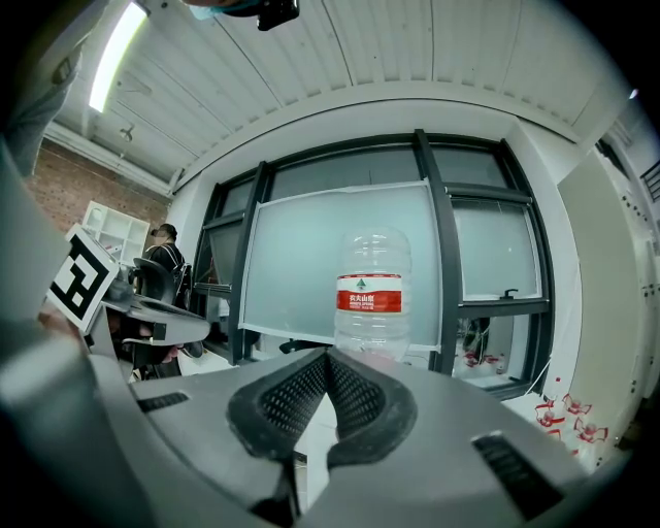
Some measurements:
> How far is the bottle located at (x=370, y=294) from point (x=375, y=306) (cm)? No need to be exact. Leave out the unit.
3
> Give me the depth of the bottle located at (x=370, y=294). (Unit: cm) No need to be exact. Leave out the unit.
38
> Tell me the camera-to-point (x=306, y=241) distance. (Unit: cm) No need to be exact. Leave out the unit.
118
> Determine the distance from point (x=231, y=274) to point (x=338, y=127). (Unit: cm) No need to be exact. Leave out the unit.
171
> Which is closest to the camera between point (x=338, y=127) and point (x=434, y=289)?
point (x=434, y=289)
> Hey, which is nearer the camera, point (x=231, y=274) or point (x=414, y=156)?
point (x=414, y=156)
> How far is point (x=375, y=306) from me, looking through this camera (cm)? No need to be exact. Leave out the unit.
37
